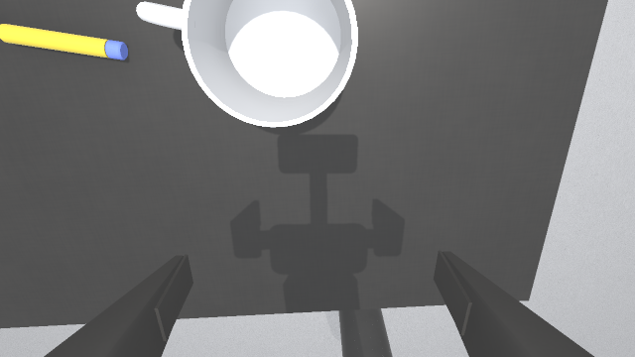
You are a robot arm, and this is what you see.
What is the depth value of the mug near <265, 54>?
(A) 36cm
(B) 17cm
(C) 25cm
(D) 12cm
(C) 25cm
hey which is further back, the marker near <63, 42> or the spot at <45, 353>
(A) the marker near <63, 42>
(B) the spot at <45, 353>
(B) the spot at <45, 353>
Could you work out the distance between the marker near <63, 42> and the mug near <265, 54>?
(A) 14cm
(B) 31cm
(A) 14cm
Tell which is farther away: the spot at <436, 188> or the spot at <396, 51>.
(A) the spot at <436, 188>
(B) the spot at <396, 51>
(A) the spot at <436, 188>
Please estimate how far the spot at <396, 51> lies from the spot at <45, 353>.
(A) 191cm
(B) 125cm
(A) 191cm
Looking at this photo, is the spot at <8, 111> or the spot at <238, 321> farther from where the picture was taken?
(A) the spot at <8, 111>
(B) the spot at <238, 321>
(B) the spot at <238, 321>
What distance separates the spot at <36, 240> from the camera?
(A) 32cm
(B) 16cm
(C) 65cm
(A) 32cm
